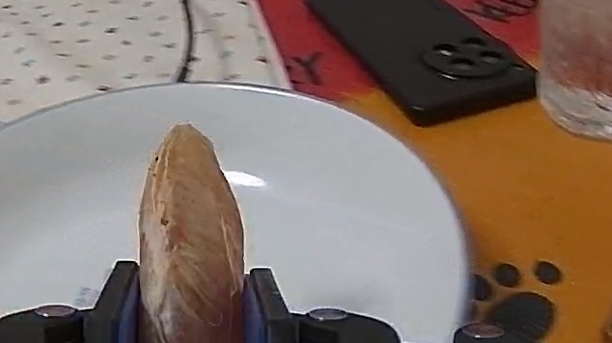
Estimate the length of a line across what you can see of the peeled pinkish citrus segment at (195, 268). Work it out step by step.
Physical span ≈ 2.0 cm
Edge pixels: (139, 268), (244, 268)
Span in the image = 244 - 139 = 105 px
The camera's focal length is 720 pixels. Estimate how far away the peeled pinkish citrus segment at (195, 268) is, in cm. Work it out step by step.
Depth = focal length · physical span / span in the image = 720 · 2.0 / 105 = 13.7 cm
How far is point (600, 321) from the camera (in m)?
0.210
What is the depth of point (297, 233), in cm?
25.5
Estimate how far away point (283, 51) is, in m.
0.416
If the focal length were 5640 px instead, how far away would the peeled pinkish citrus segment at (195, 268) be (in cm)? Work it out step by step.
Depth = focal length · physical span / span in the image = 5640 · 2.0 / 105 = 107.4 cm
